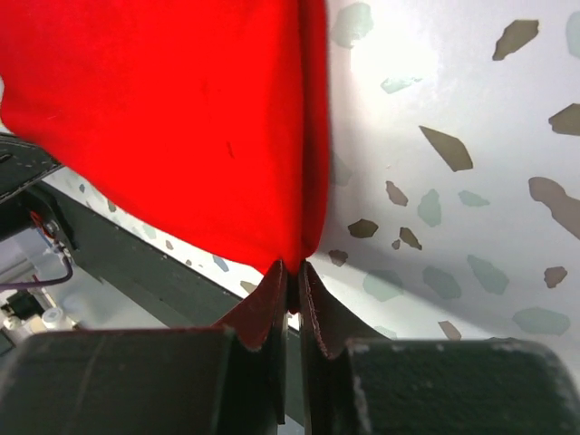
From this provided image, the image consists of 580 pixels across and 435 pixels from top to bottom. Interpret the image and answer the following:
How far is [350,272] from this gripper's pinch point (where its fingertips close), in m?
0.026

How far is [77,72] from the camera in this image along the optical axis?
18.7cm

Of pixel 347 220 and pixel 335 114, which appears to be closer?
pixel 335 114

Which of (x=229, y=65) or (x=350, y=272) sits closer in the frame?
(x=229, y=65)

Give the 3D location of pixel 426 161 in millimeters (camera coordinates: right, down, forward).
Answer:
(40, -19, 109)

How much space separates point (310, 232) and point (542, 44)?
0.095m

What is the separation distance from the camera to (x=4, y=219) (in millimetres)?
396

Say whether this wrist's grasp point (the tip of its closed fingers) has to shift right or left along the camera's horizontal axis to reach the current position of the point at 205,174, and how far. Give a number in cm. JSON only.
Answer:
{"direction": "left", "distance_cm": 4.2}

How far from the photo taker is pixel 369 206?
13.2 centimetres

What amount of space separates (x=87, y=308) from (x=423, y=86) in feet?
2.066

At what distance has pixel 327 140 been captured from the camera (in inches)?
4.91

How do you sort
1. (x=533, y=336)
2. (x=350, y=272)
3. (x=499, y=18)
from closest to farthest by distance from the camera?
1. (x=499, y=18)
2. (x=533, y=336)
3. (x=350, y=272)

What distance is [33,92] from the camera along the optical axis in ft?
0.737

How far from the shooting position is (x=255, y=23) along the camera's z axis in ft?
0.362

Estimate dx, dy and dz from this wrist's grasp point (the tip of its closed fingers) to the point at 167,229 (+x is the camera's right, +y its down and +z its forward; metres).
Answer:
(-0.079, -0.014, 0.070)

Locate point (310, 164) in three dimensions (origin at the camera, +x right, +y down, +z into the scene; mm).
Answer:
(5, -22, 132)

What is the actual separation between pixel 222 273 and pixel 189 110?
0.375ft

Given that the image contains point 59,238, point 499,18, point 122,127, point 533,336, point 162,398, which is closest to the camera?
point 162,398

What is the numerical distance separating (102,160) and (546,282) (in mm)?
232

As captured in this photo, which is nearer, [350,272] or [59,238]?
[350,272]

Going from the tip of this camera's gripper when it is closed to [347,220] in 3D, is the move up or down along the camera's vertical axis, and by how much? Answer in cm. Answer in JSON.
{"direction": "up", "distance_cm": 1.9}

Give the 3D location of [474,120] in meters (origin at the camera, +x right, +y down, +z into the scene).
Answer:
(0.048, -0.027, 0.095)

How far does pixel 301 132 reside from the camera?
0.399 feet

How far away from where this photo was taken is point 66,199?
35.3 centimetres

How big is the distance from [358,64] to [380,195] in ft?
0.144

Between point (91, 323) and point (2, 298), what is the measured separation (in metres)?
0.973

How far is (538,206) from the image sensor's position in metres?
0.096
